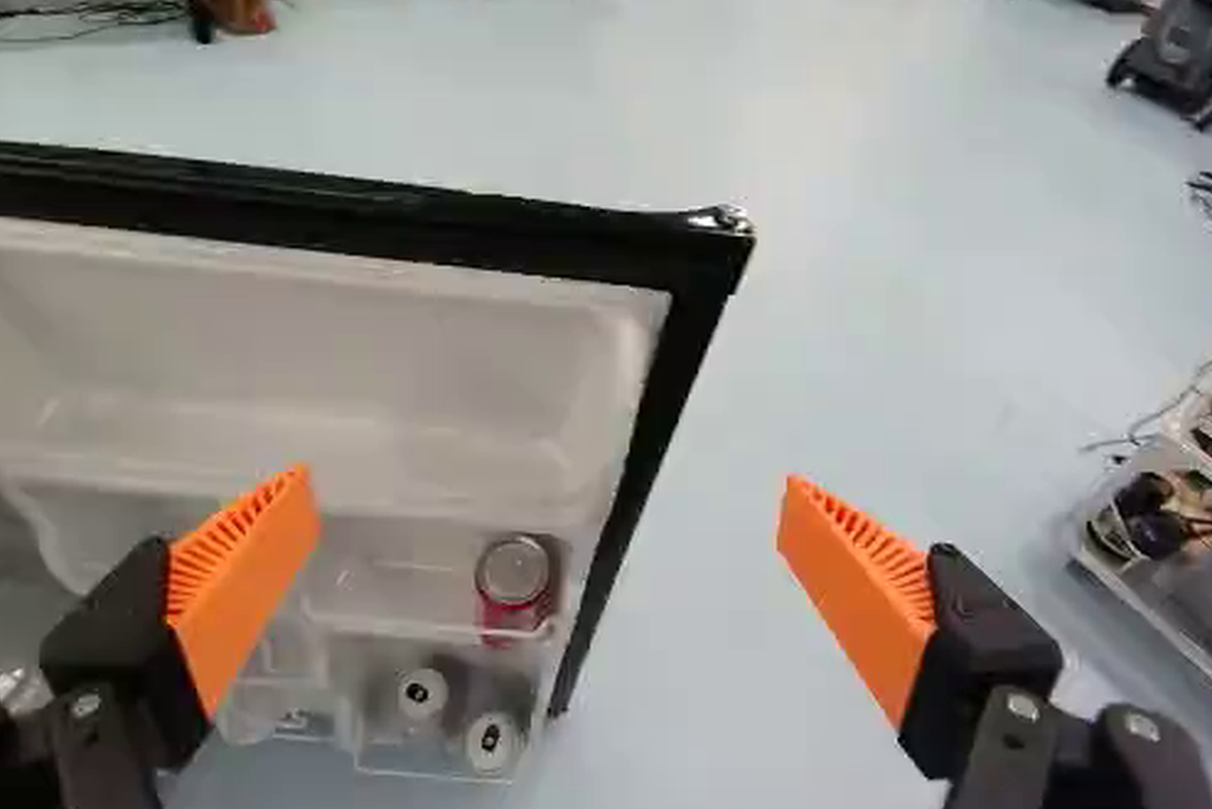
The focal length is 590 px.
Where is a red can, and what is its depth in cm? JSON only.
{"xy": [517, 566], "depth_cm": 43.1}
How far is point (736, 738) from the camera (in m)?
0.825
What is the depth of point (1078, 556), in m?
1.037
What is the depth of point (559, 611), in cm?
46.2
